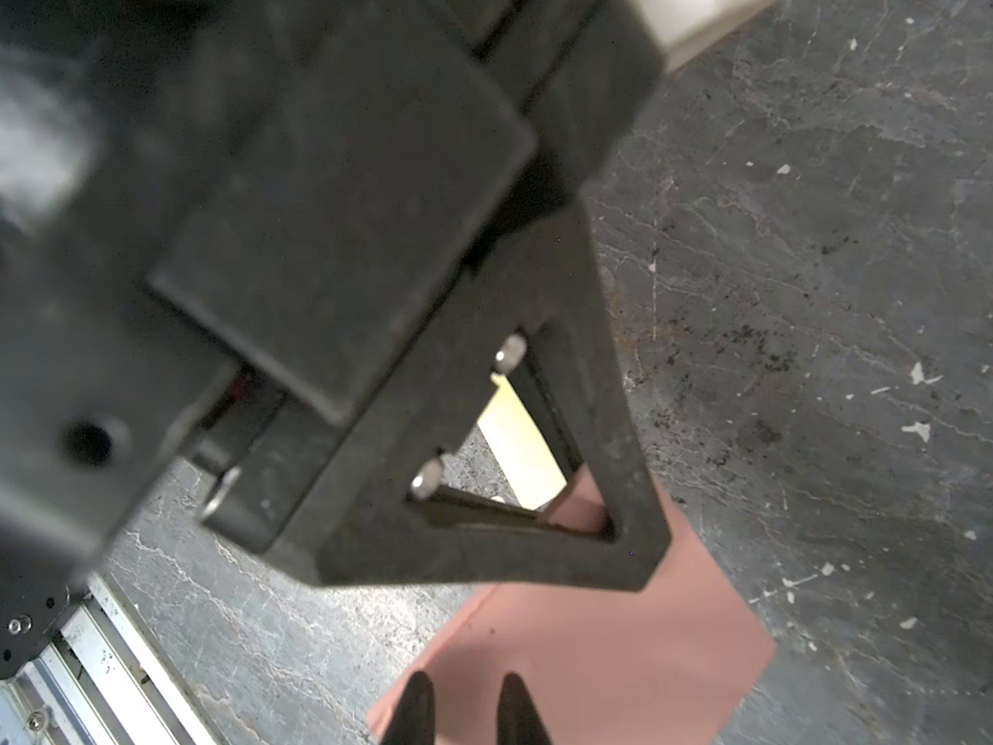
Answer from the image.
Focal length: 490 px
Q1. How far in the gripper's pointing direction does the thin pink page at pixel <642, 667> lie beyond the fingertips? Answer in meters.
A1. 0.014 meters.

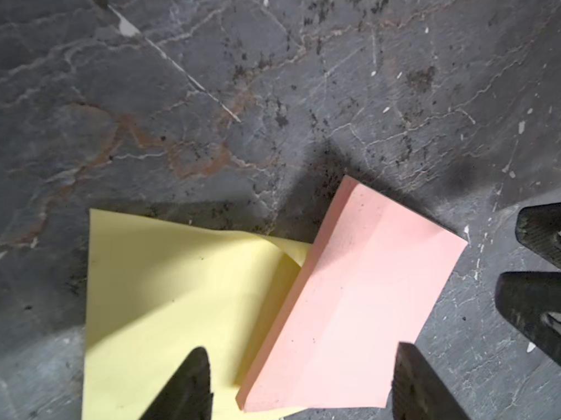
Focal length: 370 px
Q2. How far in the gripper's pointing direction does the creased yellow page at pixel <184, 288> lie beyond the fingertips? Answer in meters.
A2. 0.018 meters.

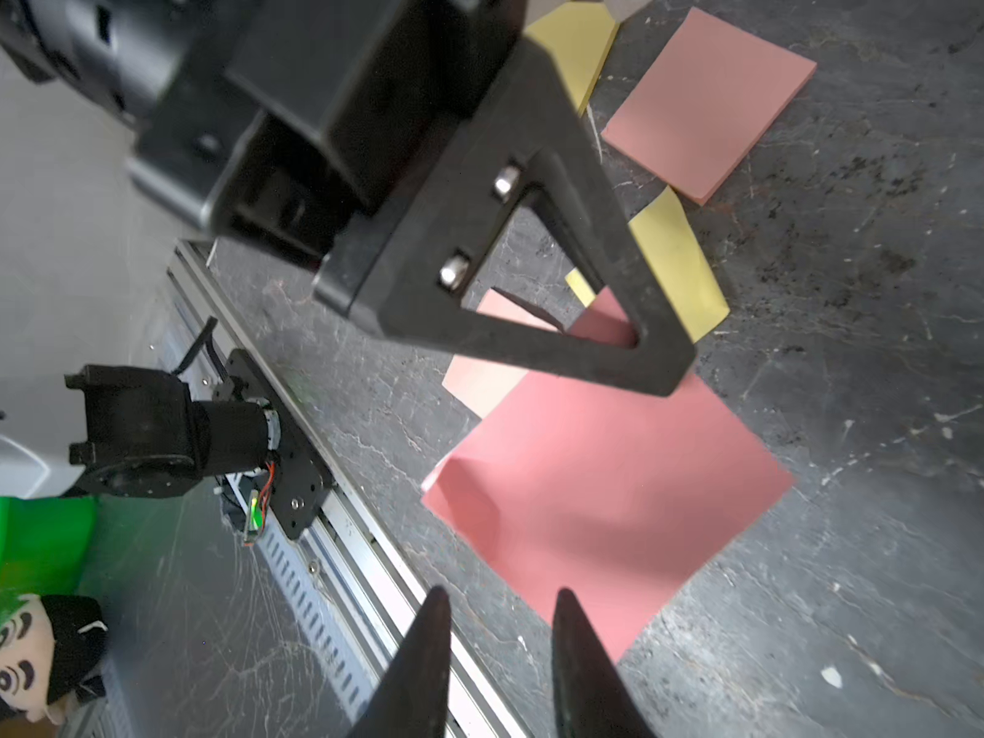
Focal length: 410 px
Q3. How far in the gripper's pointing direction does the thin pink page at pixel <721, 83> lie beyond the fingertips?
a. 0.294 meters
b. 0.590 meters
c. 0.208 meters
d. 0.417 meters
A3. c

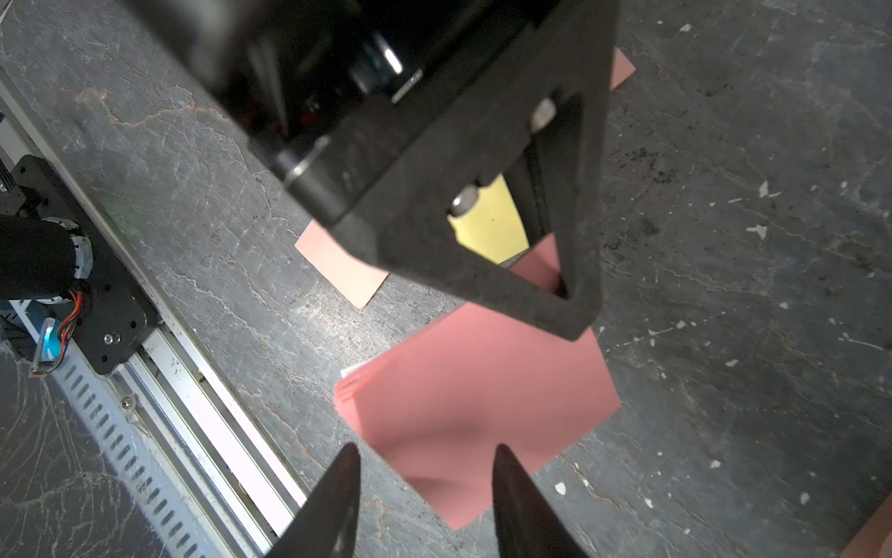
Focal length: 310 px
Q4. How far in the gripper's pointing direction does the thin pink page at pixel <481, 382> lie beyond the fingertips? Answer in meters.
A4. 0.009 meters.

